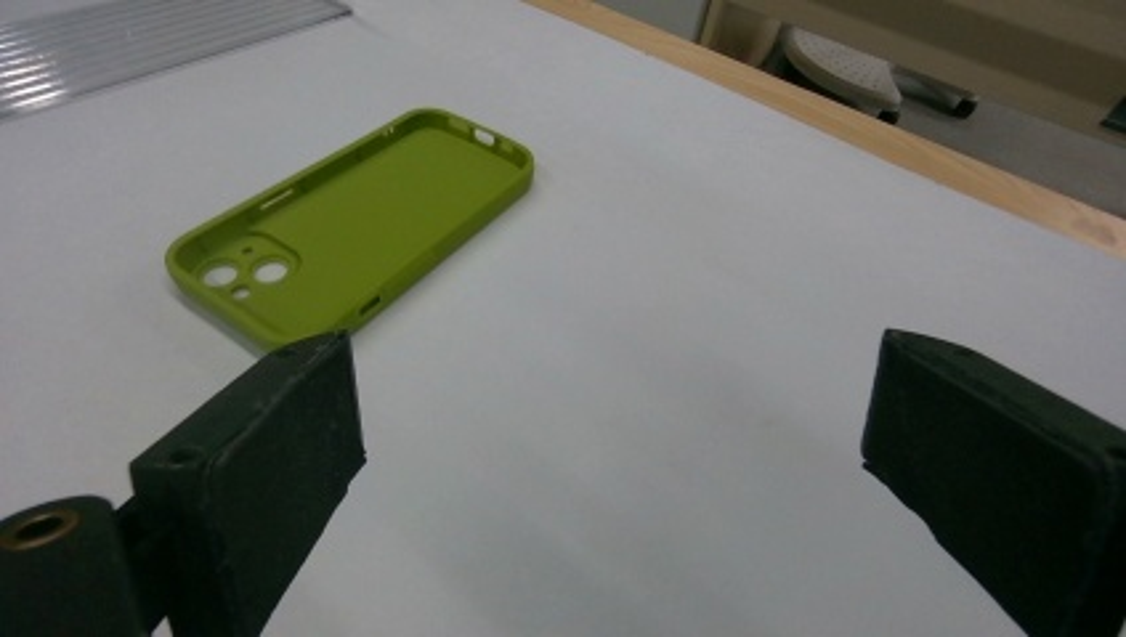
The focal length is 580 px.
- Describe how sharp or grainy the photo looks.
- The photo is a little soft and grainy, though the main objects are still clear.
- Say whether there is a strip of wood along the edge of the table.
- Yes, there is.
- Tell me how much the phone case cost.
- I can't tell the phone case's price from the photo.
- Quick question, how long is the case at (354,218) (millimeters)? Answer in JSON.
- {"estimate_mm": 154}
